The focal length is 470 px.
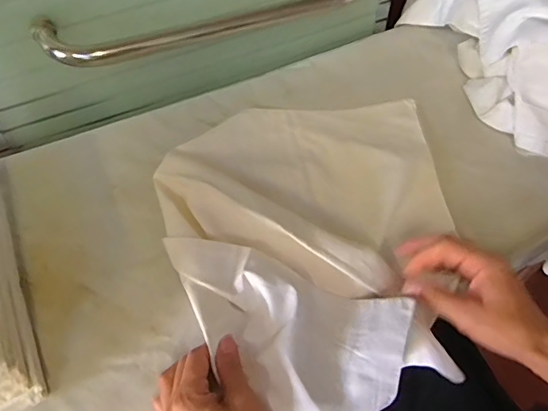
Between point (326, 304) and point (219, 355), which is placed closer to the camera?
point (219, 355)

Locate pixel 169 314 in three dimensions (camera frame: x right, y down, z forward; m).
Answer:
(-0.109, 0.114, 0.490)

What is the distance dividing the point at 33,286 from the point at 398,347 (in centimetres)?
38.1

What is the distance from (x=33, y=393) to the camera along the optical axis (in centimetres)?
42.1

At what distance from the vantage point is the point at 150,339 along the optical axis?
18.76 inches

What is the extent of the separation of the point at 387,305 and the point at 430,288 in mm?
43

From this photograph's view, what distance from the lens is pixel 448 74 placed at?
2.439 ft

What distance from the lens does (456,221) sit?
586 millimetres

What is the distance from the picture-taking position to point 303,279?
50.1 centimetres

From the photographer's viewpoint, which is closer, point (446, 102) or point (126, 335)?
point (126, 335)

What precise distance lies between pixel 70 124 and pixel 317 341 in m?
0.484

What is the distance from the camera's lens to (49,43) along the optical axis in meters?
0.539

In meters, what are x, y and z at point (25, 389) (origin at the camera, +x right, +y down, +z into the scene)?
(-0.222, 0.164, 0.418)

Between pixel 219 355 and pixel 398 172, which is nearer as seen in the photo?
pixel 219 355

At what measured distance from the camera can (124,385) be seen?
45.3 cm

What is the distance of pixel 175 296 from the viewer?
50.1 centimetres

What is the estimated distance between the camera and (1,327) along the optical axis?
400 millimetres

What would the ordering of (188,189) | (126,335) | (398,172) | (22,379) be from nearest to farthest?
1. (22,379)
2. (126,335)
3. (188,189)
4. (398,172)

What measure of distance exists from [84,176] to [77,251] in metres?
0.108

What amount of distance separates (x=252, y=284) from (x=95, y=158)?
28.3 centimetres

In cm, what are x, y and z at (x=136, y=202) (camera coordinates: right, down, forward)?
(-16.6, -0.4, 56.9)

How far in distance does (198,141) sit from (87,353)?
0.921 ft

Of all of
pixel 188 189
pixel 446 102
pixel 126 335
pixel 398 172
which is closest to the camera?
pixel 126 335
